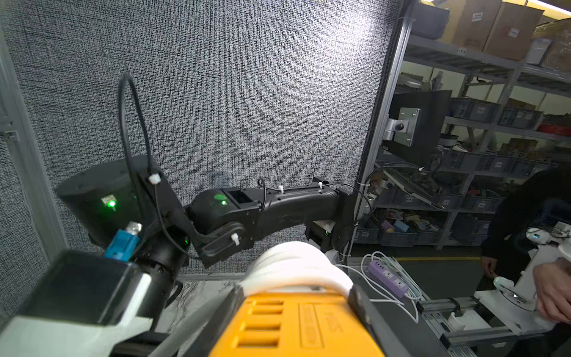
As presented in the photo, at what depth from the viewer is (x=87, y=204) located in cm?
15.6

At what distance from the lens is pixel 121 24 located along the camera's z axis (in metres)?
0.50

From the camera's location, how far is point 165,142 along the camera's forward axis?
1.985 feet

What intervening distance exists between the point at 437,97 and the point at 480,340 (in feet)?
2.43

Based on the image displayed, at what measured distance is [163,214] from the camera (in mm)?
199

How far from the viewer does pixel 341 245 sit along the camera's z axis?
1.417 ft

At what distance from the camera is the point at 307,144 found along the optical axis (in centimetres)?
69.0

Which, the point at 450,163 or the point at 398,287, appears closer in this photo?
the point at 398,287

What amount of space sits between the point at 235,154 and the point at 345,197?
1.335ft

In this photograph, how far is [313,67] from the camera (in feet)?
2.00

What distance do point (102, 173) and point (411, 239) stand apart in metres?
2.75

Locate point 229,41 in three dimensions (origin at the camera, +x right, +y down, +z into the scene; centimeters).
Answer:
(-17.2, -36.5, 55.0)

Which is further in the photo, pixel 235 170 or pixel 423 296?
pixel 423 296

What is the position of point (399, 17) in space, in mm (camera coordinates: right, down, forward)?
(324, -468, 602)

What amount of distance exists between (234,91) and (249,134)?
0.12 meters

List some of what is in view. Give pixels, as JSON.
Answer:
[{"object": "cord coils", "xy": [293, 265]}, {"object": "strip", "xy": [296, 324]}]

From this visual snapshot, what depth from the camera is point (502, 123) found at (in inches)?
79.09

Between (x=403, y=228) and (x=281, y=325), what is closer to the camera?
(x=281, y=325)
